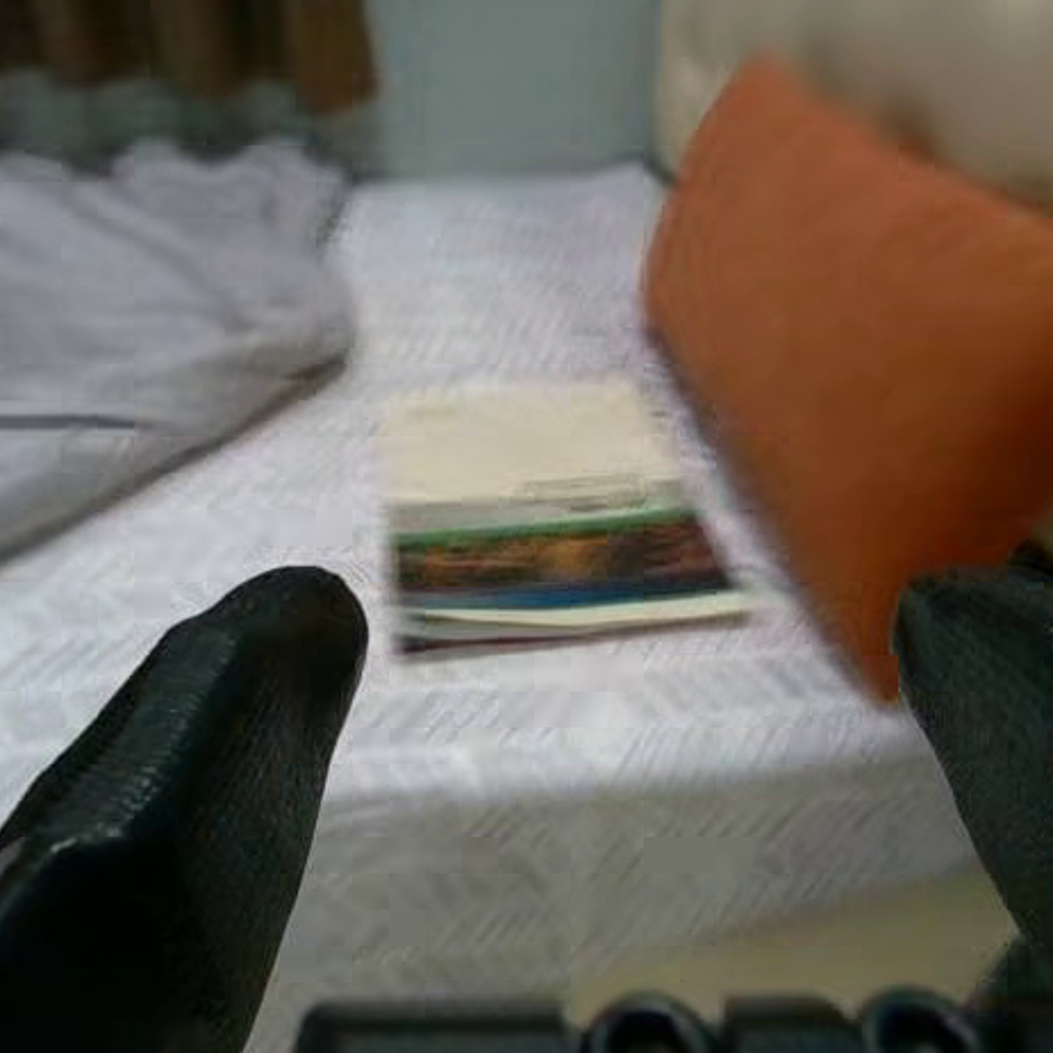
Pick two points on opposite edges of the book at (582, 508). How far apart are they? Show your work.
Real span ≈ 19.7 cm
Opposite edges: (391, 526), (687, 499)
Span in the image = √((687 - 391)² + (526 - 499)²) = 297 px
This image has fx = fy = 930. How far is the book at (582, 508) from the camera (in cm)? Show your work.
Depth = focal length · real span / span in the image = 930 · 19.7 / 297 = 61.7 cm
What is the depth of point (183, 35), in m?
0.964
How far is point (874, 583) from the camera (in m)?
0.481
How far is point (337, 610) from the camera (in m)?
0.097
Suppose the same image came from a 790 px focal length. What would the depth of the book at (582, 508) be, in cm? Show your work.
Depth = focal length · real span / span in the image = 790 · 19.7 / 297 = 52.4 cm
